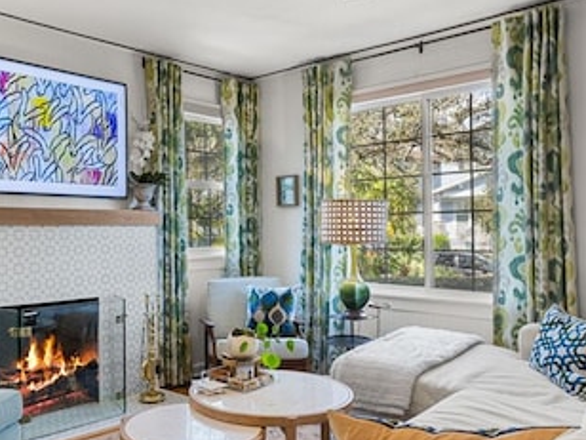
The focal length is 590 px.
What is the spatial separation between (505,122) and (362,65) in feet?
4.14

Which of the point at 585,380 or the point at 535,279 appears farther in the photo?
the point at 535,279

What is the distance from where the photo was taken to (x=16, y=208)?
337 centimetres

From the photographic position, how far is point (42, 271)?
3537mm

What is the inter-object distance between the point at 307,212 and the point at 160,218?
1.20m

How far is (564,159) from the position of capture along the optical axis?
3795 mm

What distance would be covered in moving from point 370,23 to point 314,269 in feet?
6.12

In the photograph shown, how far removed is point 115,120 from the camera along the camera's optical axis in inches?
164

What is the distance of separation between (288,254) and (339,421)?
3.70m

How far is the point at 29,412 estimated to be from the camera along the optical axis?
3.40 metres

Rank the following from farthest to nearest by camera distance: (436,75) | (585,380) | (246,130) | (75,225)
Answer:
1. (246,130)
2. (436,75)
3. (75,225)
4. (585,380)

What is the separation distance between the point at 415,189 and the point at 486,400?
2143mm

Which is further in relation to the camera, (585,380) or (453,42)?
(453,42)

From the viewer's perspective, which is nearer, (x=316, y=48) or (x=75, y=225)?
(x=75, y=225)

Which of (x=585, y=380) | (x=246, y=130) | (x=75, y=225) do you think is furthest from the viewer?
(x=246, y=130)

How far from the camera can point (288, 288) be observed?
463cm

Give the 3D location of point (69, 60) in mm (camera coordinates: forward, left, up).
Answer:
(3928, 1549, 1104)

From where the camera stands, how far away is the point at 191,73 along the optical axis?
4853 millimetres

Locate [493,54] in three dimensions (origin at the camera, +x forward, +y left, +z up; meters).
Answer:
(4.04, -1.26, 1.05)

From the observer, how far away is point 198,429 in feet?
7.99

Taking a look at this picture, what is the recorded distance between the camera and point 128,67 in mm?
4317

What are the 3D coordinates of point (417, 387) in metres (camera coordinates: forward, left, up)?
(3.06, -0.62, -0.85)

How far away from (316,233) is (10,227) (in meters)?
2.37
